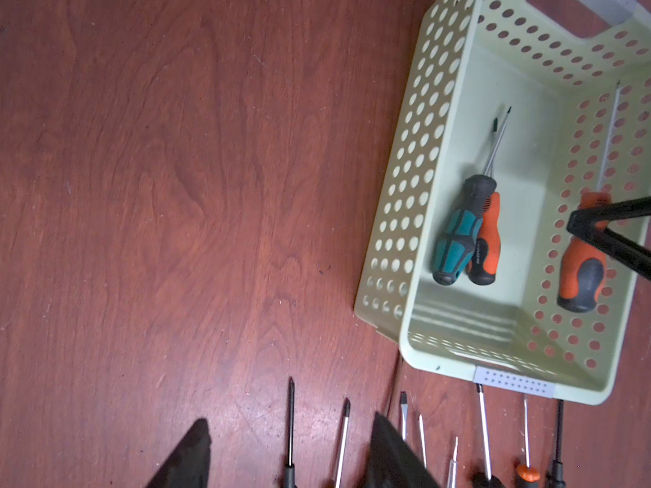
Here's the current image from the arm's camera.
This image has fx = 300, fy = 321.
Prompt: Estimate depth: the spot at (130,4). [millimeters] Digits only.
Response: 210

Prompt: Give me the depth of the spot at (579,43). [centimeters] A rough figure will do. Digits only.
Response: 30

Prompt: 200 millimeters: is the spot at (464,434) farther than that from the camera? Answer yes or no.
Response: yes

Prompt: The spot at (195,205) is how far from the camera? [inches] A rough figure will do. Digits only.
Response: 9

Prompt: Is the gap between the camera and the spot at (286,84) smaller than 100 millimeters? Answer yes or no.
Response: no

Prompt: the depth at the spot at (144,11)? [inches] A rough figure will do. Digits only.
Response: 8

